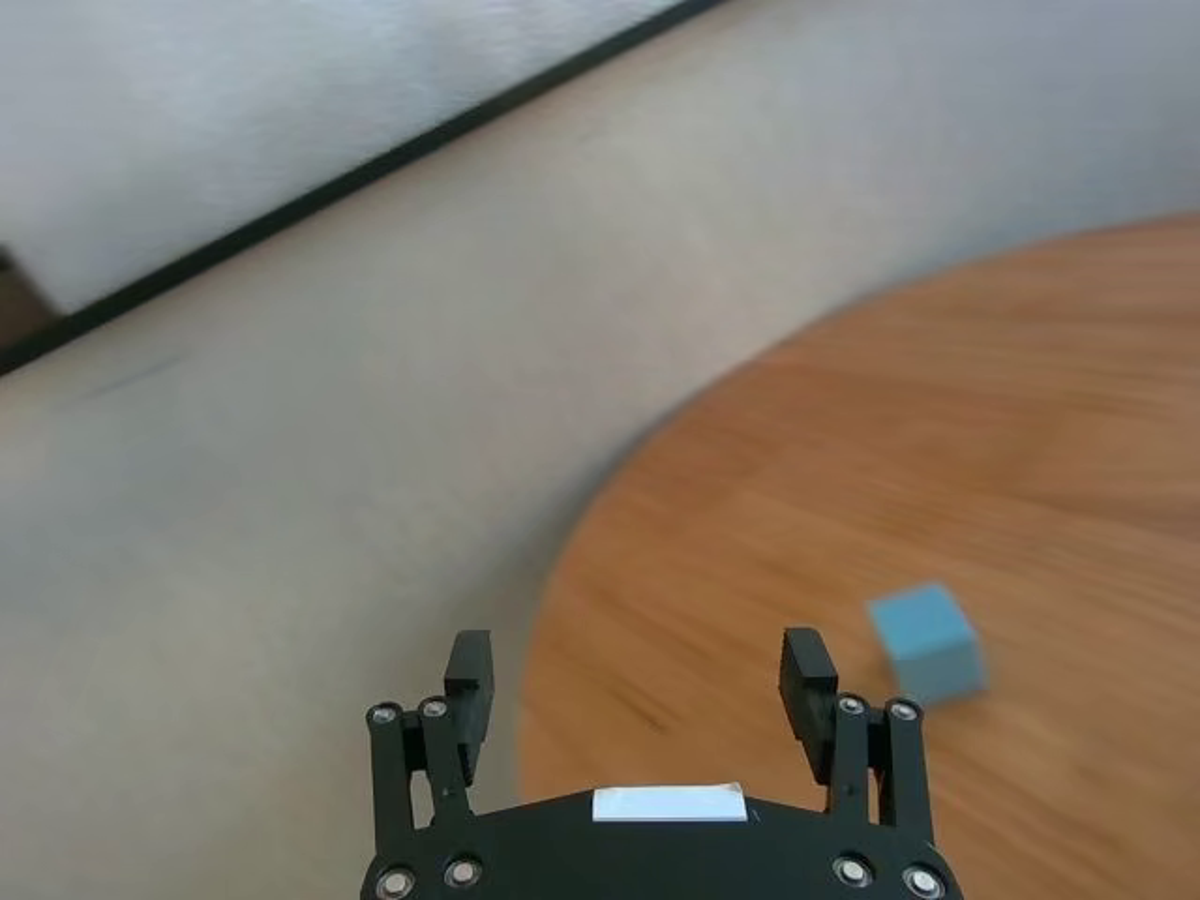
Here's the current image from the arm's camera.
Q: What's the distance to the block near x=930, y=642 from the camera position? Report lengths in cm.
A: 27.2 centimeters
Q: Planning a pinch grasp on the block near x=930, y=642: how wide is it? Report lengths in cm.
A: 3.1 centimeters
